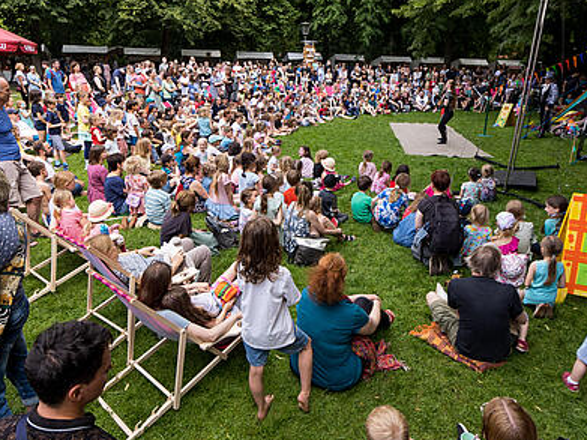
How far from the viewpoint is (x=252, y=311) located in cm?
337

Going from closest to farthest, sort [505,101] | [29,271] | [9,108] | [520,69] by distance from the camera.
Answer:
[29,271], [9,108], [505,101], [520,69]

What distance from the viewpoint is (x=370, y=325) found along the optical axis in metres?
3.93

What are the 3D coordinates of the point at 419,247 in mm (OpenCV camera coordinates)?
(1985, 404, 6418)

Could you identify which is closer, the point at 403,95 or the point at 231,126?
the point at 231,126

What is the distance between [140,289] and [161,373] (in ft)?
3.24

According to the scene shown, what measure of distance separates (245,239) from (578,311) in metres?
4.82

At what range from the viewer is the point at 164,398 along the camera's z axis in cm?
394

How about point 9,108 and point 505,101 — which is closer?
point 9,108

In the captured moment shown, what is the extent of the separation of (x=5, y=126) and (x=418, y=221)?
603cm

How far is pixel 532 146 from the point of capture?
13862 mm

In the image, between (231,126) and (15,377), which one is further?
(231,126)

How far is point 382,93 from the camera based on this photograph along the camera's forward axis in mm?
20629

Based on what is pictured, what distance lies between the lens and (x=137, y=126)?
443 inches

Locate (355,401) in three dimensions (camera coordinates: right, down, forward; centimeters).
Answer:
(58, 171, 396)

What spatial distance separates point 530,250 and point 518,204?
2.78ft

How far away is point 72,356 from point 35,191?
204 inches

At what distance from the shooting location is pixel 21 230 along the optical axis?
2878 millimetres

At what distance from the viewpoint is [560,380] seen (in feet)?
14.0

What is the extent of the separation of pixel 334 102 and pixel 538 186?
11.2m

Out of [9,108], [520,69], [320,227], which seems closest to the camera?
[320,227]

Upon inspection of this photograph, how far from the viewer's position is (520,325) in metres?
4.62

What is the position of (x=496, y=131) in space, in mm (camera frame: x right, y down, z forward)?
(8246, -3651, 16299)
